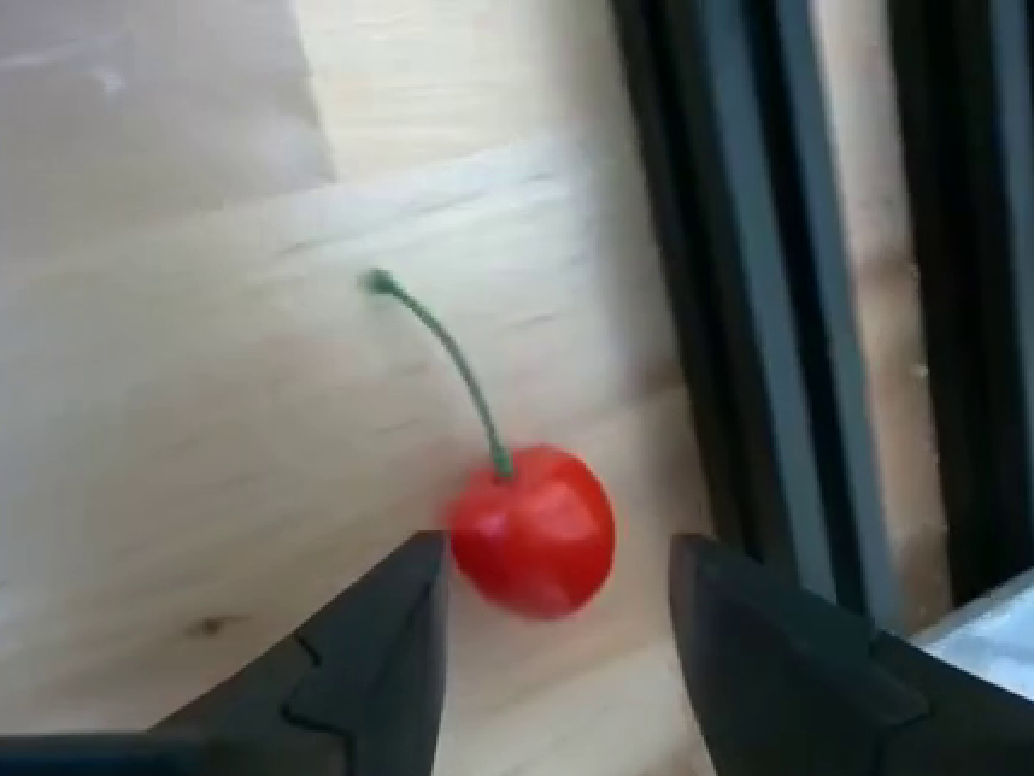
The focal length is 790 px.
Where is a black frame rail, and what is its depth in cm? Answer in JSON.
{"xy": [719, 51], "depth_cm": 10.8}
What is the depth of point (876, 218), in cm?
14.5
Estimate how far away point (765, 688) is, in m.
0.079
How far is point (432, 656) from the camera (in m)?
0.087
